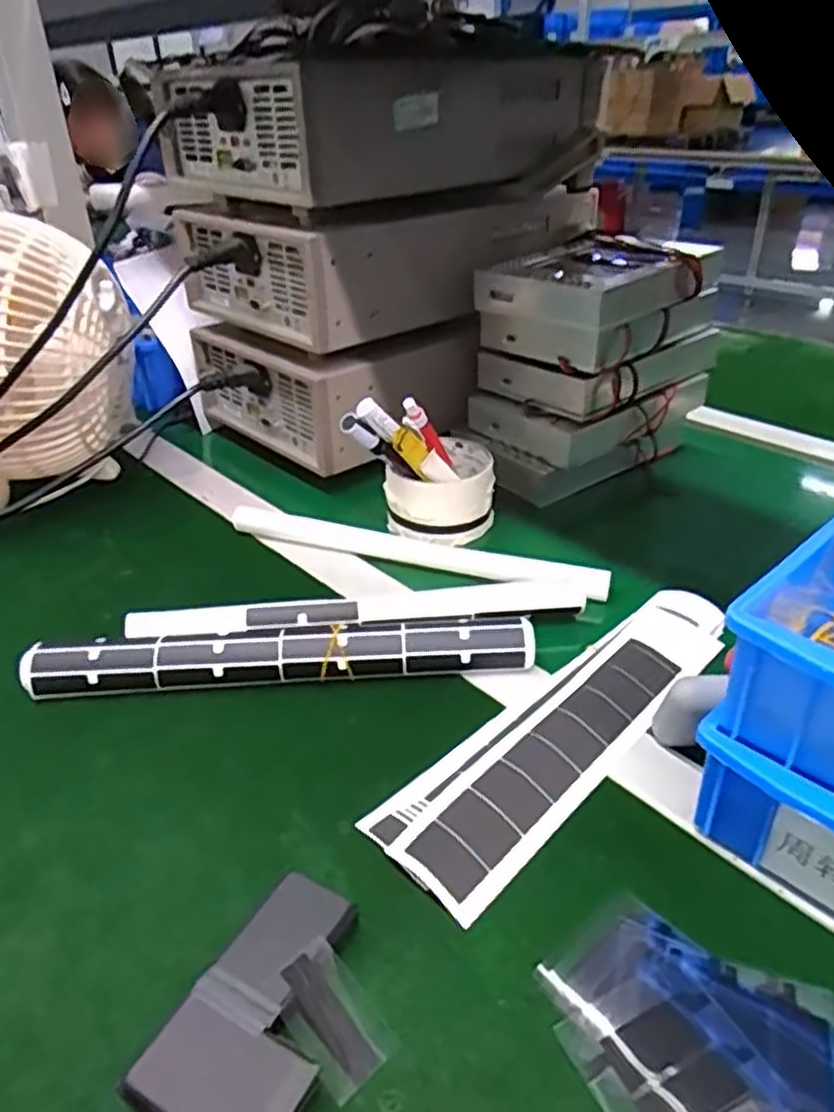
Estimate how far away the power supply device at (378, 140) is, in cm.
66.7
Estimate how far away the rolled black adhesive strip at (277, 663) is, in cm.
45.8
